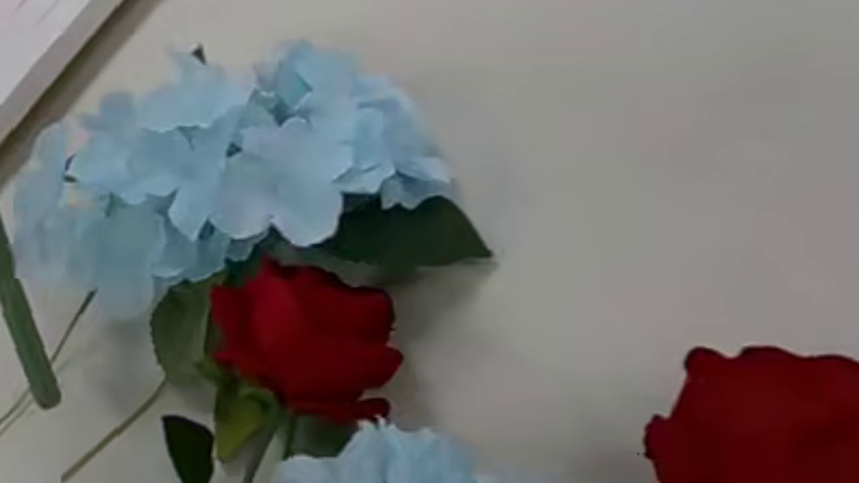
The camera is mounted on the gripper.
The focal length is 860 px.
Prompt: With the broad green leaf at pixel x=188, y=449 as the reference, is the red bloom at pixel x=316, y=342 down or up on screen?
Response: up

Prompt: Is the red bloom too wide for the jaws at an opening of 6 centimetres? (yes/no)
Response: yes

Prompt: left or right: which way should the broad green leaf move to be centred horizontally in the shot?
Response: right

